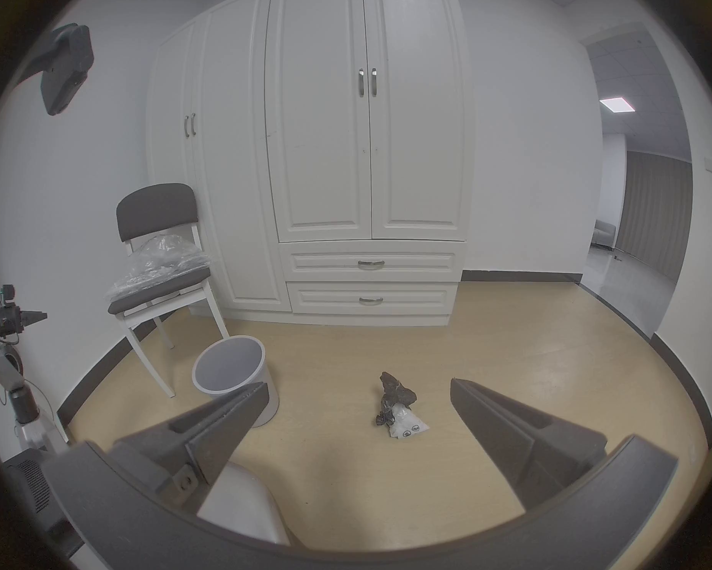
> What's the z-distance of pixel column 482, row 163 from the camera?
106.3 cm
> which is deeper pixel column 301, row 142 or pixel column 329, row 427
pixel column 301, row 142
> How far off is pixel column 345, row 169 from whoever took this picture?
67.0 cm
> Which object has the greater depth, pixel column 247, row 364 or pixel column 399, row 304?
pixel column 399, row 304
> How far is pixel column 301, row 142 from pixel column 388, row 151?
32.5 cm
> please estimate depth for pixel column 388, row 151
62.9 cm
